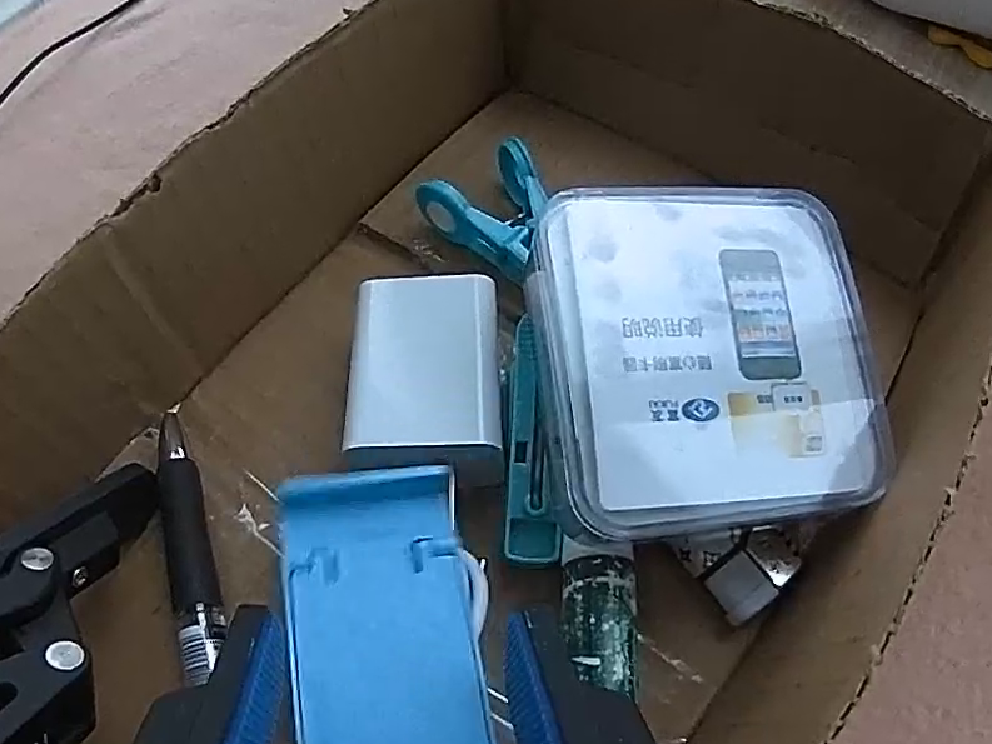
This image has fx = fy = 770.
- Suppose something hits the black pen at column 183, row 523 on the side next to the silver power bank at column 427, row 374. Does the black pen at column 183, row 523 move left or right in the image?
= left
- If an object sitting exactly at the photo's centre swapped places with the open cardboard box at column 966, row 361, which way would that object move, left or right?
= right
- If this photo were flipped horizontally, left to right, would the silver power bank at column 427, row 374 be on the right or left side of the black pen at column 183, row 523?
= left
